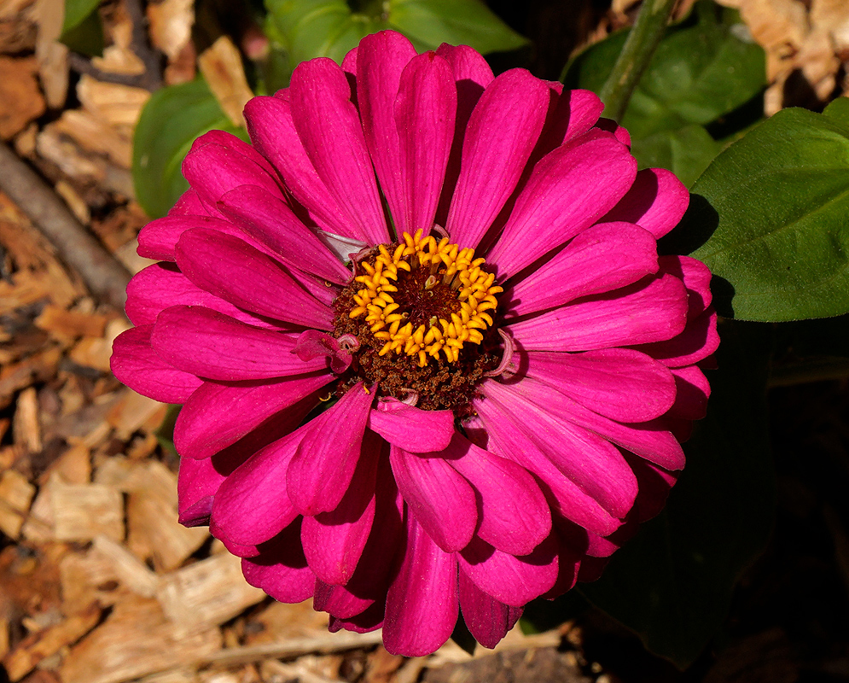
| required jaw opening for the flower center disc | 1 in |
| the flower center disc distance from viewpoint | 6 in |
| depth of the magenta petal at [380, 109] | 6 in |
